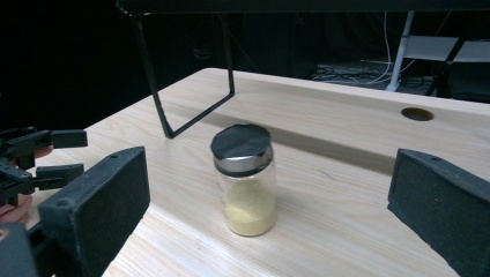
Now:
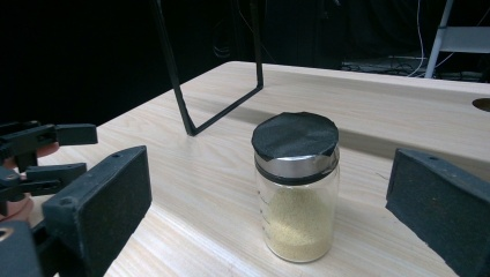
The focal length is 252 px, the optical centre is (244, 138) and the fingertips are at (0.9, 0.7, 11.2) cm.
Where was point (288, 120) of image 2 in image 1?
[237, 131]
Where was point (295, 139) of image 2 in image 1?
[240, 144]
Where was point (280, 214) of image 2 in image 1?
[236, 200]
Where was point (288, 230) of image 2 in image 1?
[241, 211]
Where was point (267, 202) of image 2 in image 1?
[225, 191]
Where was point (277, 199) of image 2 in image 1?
[235, 189]
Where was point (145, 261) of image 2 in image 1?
[130, 240]
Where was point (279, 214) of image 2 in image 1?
[235, 200]
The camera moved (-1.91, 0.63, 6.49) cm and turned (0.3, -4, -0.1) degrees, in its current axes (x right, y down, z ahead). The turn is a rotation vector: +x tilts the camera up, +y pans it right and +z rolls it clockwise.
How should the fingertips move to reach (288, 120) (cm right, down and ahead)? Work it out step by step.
In image 1: (237, 131)
Lens distortion: small
Without the rotation = (237, 131) rotated by (-0.3, 4, 0.1) degrees = (255, 132)
Disparity in x = 255 − 288 = -33 px
Pixels from centre = 255 − 244 = 11 px
Depth = (focal length × move right − pixels from centre × move ahead) ÷ disparity = (252 × (-1.91) − 11 × 6.49) ÷ (-33) = (-481.32 − 71.39) ÷ (-33) = -552.71 ÷ (-33) = 16.7 cm
Right of the camera = (x − centre x) × depth ÷ focal length = (288 − 244) × 16.7 ÷ 252 = 2.9 cm
Down from the camera = (y − centre y) × depth ÷ focal length = (120 − 138) × 16.7 ÷ 252 = -1.2 cm
From the fingertips = (right, down, depth) − fingertips = (2.9, -1.2, 16.7) − (0.9, 0.7, 11.2) = (2.0, -1.9, 5.5) cm
Between the fingers? no
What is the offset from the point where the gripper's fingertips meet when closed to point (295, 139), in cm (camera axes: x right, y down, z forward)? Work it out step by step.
In image 1: (240, 144)
Lens distortion: small
Without the rotation = (240, 144) rotated by (-0.3, 4, 0.1) degrees = (258, 145)
Disparity in x = 258 − 295 = -37 px
Pixels from centre = 258 − 244 = 14 px
Depth = (focal length × move right − pixels from centre × move ahead) ÷ disparity = (252 × (-1.91) − 14 × 6.49) ÷ (-37) = (-481.32 − 90.86) ÷ (-37) = -572.18 ÷ (-37) = 15.5 cm
Right of the camera = (x − centre x) × depth ÷ focal length = (295 − 244) × 15.5 ÷ 252 = 3.1 cm
Down from the camera = (y − centre y) × depth ÷ focal length = (139 − 138) × 15.5 ÷ 252 = 0.1 cm
From the fingertips = (right, down, depth) − fingertips = (3.1, 0.1, 15.5) − (0.9, 0.7, 11.2) = (2.2, -0.6, 4.3) cm
Between the fingers? no
